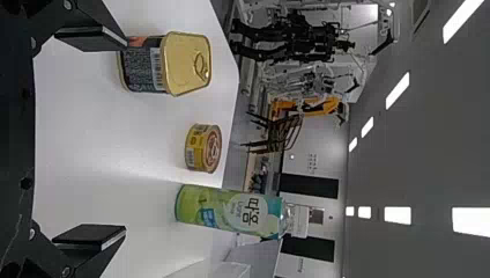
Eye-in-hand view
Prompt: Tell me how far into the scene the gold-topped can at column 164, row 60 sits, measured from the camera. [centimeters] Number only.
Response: 21.0

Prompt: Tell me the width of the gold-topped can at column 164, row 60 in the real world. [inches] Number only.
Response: 1.9

